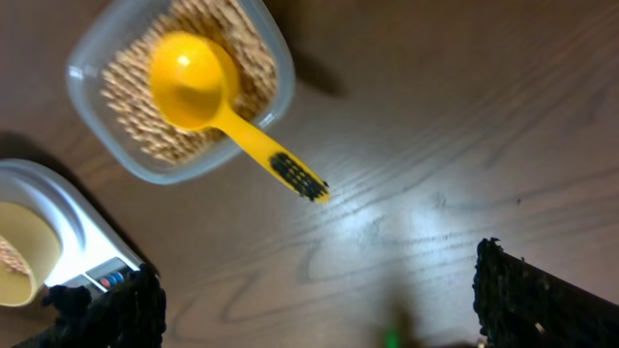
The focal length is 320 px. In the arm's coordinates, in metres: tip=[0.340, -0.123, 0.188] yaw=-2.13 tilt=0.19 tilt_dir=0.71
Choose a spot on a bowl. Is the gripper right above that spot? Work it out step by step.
Bowl: pixel (29, 236)
Where the gripper would land: (349, 131)
Gap right in the image: about -0.315 m
Gap up in the image: about -0.110 m
Image right, in the arm's axes = (cos(yaw), sin(yaw)) = (cos(-2.13), sin(-2.13)) = (-0.531, -0.848)
Image up, in the arm's axes = (-sin(yaw), cos(yaw)) = (0.848, -0.531)
Move = gap right * image right + gap up * image up = -0.315 * (-0.531, -0.848) + (-0.110) * (0.848, -0.531) = (0.074, 0.326) m
Target = tip + move = (0.340, -0.123) + (0.074, 0.326) = (0.414, 0.203) m
Length of the move = sqrt(0.074^2 + 0.326^2) = 0.334 m
Lined up (within 0.02 m)? 0.334 >= 0.02, so no
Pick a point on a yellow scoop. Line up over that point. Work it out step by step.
Yellow scoop: pixel (194, 72)
Where the gripper would land: (349, 131)
Gap right in the image: about -0.107 m
Gap up in the image: about 0.052 m
Image right, in the arm's axes = (cos(yaw), sin(yaw)) = (cos(-2.13), sin(-2.13)) = (-0.531, -0.848)
Image up, in the arm's axes = (-sin(yaw), cos(yaw)) = (0.848, -0.531)
Move = gap right * image right + gap up * image up = -0.107 * (-0.531, -0.848) + 0.052 * (0.848, -0.531) = (0.101, 0.063) m
Target = tip + move = (0.340, -0.123) + (0.101, 0.063) = (0.441, -0.060) m
Length of the move = sqrt(0.101^2 + 0.063^2) = 0.119 m
Already lined up (within 0.02 m)? 0.119 >= 0.02, so no
